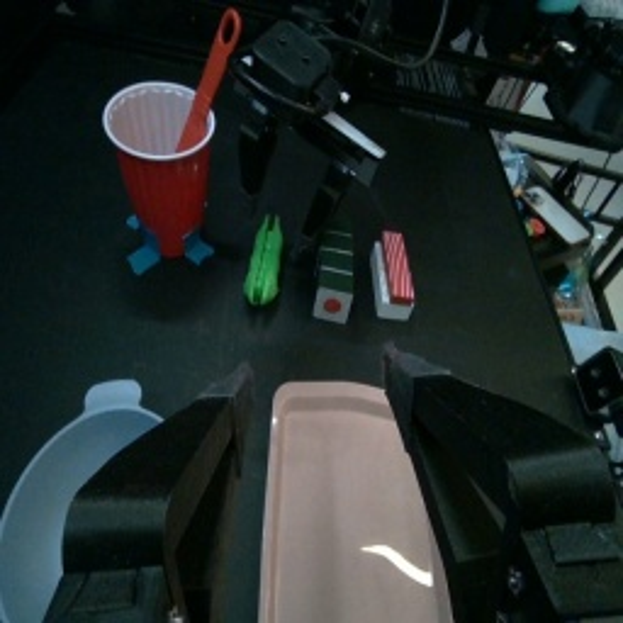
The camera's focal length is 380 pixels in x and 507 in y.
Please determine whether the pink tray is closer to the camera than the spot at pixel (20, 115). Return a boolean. true
